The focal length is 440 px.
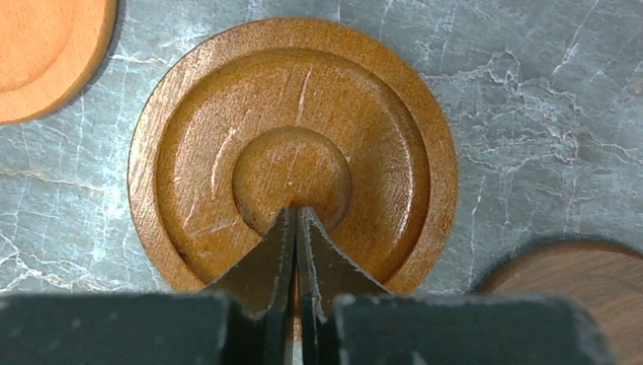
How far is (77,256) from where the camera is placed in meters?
0.160

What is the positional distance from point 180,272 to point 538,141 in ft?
0.431

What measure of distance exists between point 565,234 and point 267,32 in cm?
12.6

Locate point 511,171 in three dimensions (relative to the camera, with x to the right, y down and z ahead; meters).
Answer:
(0.066, -0.004, 0.156)

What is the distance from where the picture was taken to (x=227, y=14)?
143 mm

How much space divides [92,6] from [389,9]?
0.097 m

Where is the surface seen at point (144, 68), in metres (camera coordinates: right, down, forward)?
(-0.061, -0.039, 0.146)

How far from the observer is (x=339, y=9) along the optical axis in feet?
0.472

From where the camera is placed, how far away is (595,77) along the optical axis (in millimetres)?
150

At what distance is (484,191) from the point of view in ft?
0.516

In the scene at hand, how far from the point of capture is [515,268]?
156 mm

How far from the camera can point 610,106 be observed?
0.152m

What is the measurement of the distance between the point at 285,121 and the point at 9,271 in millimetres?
120

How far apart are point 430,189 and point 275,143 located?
0.176ft

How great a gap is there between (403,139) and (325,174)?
1.12 inches

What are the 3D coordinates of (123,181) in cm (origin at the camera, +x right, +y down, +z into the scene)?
(-7.2, 0.0, 15.4)

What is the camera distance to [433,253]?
15.1 centimetres

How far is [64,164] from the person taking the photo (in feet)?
0.500
